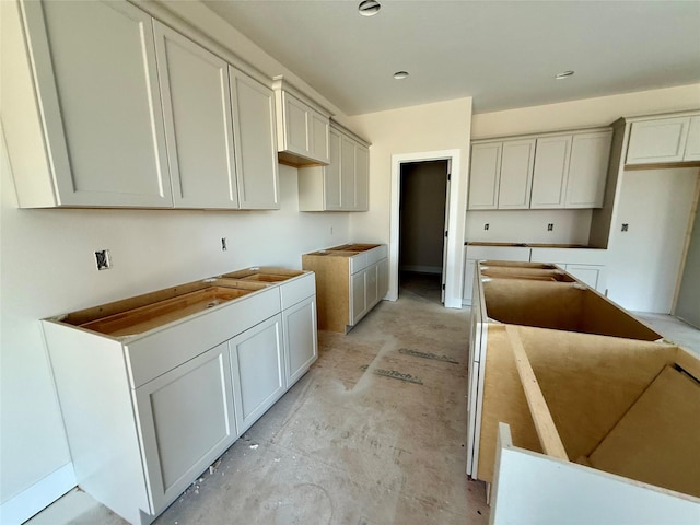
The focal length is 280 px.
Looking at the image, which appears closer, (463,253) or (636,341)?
(636,341)

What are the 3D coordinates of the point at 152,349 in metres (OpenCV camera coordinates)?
(-0.83, 0.37, 1.19)

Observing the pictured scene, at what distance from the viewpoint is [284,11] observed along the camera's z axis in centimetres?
204

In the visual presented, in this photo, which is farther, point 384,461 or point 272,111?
point 272,111

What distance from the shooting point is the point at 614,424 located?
1117 mm

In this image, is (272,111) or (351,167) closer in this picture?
(272,111)

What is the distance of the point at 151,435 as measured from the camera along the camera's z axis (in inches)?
47.4

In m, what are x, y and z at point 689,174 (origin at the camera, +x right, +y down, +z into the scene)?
(4.11, -1.07, 3.44)

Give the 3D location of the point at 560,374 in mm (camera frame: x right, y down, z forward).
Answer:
(890, 474, 1199)

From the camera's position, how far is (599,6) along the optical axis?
2.02m

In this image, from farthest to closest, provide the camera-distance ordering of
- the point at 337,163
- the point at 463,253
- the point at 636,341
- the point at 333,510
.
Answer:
the point at 463,253
the point at 337,163
the point at 333,510
the point at 636,341

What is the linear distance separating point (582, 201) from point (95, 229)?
495 cm

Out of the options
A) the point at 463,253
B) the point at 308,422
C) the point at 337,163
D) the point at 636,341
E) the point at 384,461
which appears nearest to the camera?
the point at 636,341

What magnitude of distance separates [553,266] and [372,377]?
6.23ft

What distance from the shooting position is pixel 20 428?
129 centimetres

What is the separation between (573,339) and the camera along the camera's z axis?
1.16 metres

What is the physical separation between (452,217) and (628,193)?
223cm

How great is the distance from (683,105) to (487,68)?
2.58m

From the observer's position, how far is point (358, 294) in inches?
133

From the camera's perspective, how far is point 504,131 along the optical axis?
13.6 feet

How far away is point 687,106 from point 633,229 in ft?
4.81

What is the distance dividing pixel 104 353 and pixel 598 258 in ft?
15.5

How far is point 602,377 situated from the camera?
1.14 metres
